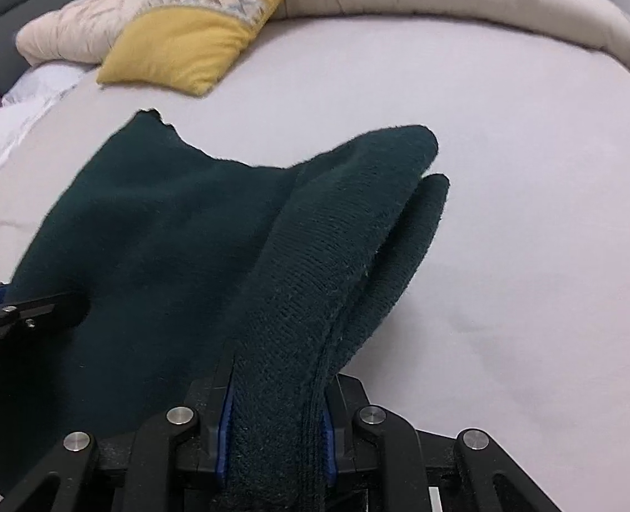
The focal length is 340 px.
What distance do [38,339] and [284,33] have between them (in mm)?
697

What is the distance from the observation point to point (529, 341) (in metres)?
0.20

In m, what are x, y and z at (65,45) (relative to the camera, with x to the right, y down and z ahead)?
(-0.744, -0.667, 0.699)

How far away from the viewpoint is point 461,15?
52.6 cm

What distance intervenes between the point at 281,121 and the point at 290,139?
45 millimetres

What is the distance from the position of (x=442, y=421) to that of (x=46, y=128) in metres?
0.93

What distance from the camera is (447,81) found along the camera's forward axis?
1.337 ft

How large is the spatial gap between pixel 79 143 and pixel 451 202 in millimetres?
599

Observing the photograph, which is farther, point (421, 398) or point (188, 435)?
point (421, 398)

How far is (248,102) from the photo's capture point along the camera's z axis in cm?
44.1

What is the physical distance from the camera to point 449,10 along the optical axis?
520 mm

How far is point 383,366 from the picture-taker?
208 millimetres

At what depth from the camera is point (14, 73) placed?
0.79 m

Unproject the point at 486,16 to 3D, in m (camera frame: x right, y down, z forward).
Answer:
(0.362, -0.474, 0.501)

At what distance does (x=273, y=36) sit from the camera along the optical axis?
0.60 meters

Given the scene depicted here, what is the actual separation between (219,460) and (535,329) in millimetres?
224

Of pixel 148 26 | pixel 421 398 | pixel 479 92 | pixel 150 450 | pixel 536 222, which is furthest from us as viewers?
pixel 148 26

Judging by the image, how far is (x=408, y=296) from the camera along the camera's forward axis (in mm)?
235

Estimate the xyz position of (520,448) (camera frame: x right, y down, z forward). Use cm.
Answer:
(13.0, 11.5, 15.8)

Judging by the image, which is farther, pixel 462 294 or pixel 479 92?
pixel 479 92

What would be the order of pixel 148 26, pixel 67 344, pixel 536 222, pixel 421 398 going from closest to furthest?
1. pixel 67 344
2. pixel 421 398
3. pixel 536 222
4. pixel 148 26

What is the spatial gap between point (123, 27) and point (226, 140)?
2.264ft

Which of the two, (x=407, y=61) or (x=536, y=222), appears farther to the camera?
(x=407, y=61)
